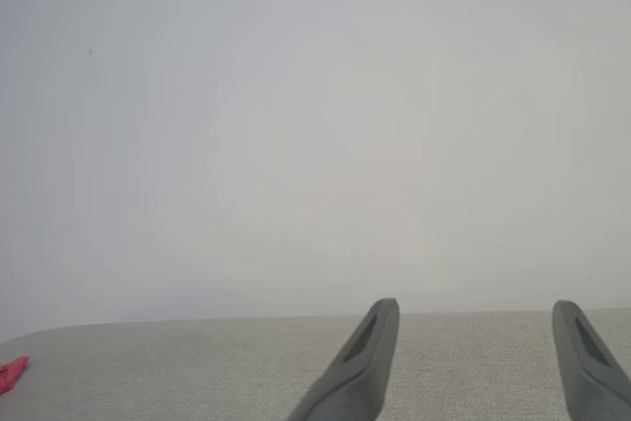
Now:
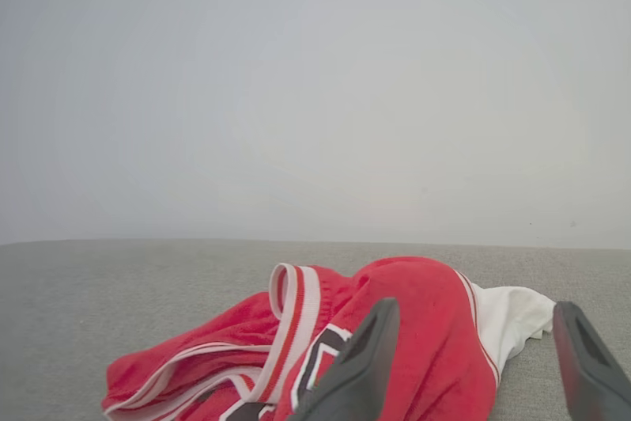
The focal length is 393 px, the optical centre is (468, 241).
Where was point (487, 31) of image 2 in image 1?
[492, 104]
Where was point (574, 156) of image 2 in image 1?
[586, 212]
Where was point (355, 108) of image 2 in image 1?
[370, 183]
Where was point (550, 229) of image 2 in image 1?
[568, 284]
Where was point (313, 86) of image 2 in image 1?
[329, 166]
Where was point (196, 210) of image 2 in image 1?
[220, 288]
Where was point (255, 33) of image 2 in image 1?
[272, 122]
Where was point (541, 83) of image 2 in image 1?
[547, 147]
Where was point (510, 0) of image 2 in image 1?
[512, 75]
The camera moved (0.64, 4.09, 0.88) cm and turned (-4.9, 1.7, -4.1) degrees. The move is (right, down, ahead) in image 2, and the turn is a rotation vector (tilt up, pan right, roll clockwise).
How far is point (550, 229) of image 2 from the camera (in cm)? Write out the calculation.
Match in image 1: (568, 284)
Lens distortion: small
Corrected for the turn = (568, 284) rotated by (4.9, -1.7, 4.1) degrees = (553, 257)
Shift in y = 257 − 229 = 28 px
Pixels from centre = 257 − 241 = 16 px
Depth = (focal length × move down − pixels from centre × move ahead) / shift = (393 × 4.09 − 16 × 0.88) / 28 = (1607.37 − 14.08) / 28 = 1593.29 / 28 = 56.9 cm
